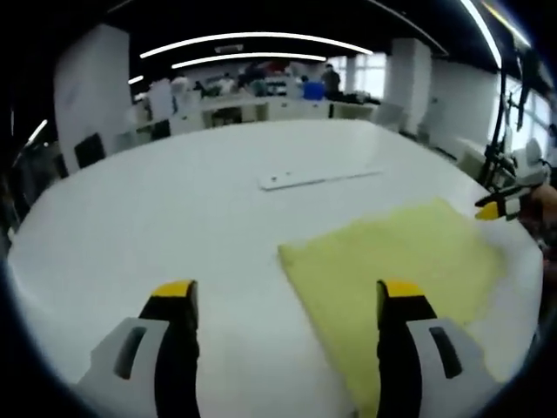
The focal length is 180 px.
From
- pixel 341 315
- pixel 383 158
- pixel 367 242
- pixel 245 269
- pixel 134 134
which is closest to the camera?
pixel 341 315

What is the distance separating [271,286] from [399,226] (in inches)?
8.05

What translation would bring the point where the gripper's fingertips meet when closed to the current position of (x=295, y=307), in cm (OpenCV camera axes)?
(1.2, 4.9, 3.4)

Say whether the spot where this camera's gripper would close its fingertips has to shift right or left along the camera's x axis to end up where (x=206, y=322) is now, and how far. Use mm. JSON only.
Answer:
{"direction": "left", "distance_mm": 73}

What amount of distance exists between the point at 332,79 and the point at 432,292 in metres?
5.009

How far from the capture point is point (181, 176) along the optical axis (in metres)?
0.382

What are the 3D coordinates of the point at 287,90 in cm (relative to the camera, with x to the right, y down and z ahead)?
(3.5, -182.0, 255.0)

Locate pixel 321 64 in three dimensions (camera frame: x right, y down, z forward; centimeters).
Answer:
(123.9, -479.1, 494.5)

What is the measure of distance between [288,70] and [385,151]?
241.51 inches

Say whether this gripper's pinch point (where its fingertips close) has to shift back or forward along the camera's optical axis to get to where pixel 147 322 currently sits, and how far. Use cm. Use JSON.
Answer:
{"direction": "back", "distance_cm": 7.1}

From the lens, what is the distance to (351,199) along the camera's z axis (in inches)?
11.98

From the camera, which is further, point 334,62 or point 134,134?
point 334,62

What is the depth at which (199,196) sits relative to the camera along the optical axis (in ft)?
1.030

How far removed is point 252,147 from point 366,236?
410mm

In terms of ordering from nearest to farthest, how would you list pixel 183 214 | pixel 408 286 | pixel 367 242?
pixel 408 286 → pixel 367 242 → pixel 183 214

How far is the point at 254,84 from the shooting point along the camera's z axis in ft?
15.469

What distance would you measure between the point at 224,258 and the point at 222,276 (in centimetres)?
2.6

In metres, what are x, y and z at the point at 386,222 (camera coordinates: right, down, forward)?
(0.153, 0.027, 0.248)

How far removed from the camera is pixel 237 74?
4733mm

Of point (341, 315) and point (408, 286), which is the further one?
point (341, 315)

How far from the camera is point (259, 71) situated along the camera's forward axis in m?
4.838

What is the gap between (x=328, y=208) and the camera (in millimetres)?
284

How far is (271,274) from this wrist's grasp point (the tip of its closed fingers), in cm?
7.2

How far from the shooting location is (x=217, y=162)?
0.437m

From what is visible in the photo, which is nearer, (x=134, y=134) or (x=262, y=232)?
(x=262, y=232)

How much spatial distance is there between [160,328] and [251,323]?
0.358ft

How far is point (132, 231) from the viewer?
23.2 centimetres
